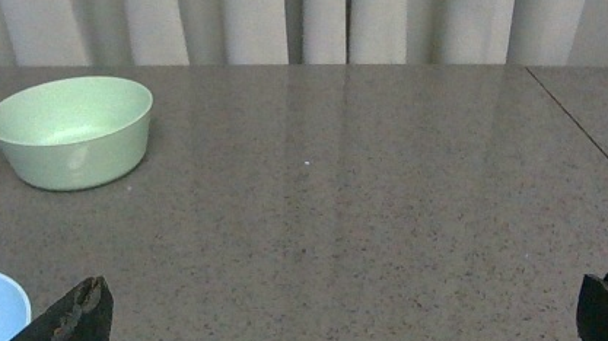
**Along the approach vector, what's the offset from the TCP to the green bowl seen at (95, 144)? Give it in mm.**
263 mm.

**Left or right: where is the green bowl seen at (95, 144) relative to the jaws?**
For the green bowl seen at (95, 144), it's left.

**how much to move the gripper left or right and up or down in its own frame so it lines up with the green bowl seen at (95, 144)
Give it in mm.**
Move the gripper 133 mm left and 116 mm down.

